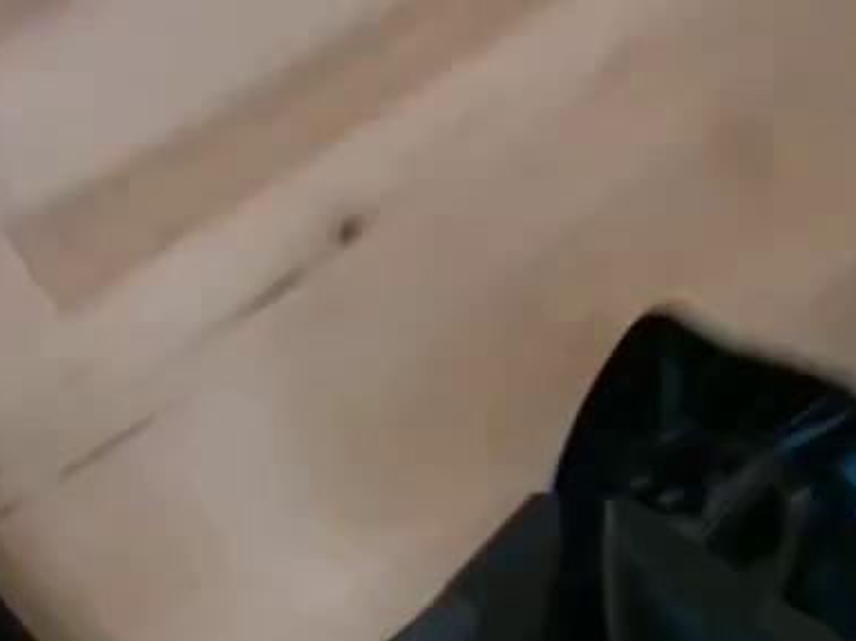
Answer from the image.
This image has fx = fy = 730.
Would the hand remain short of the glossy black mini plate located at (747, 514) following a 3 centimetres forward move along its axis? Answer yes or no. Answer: Yes
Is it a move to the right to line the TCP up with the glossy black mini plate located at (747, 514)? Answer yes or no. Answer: Yes
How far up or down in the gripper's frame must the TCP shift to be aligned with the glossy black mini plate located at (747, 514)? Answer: Down by 3.5 centimetres
